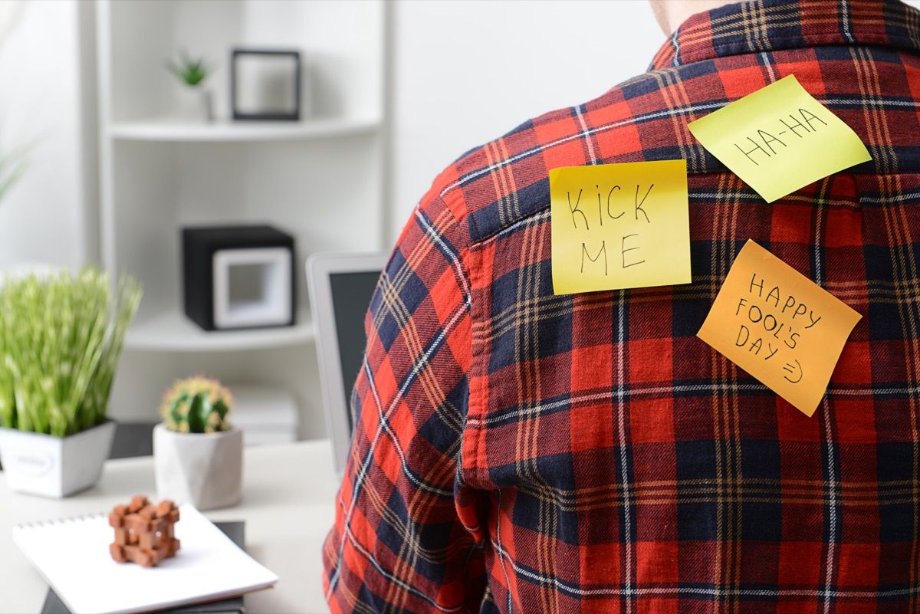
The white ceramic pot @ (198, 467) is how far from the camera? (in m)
about 1.38 meters
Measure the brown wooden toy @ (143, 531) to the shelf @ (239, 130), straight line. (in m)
about 1.18 meters
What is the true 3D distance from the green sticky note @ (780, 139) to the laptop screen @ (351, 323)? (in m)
about 0.60 meters
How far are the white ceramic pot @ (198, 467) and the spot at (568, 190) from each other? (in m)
about 0.56 meters
